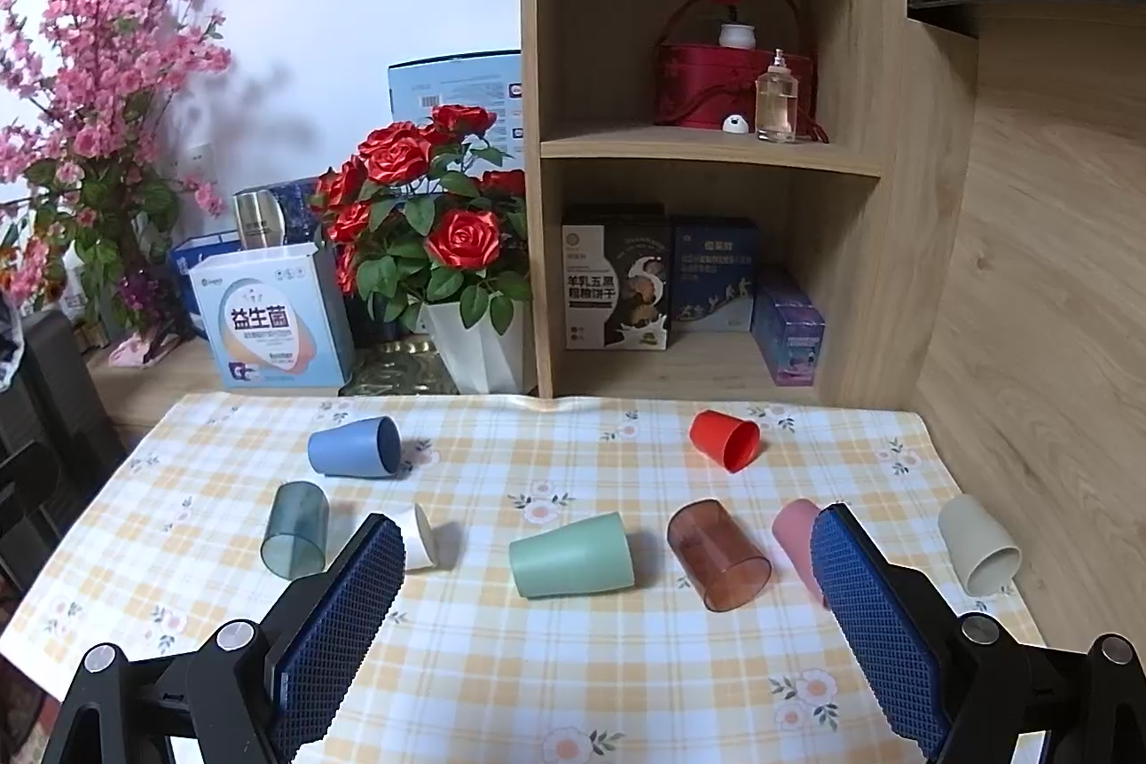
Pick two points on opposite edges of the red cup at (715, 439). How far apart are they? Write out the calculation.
Actual size ≈ 8.9 cm
Edges: (690, 432), (758, 451)
Apparent size = √((758 − 690)² + (451 − 432)²) = 71 px
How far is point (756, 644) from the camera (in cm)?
43.8
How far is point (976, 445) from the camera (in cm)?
57.1
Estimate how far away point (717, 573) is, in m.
0.444
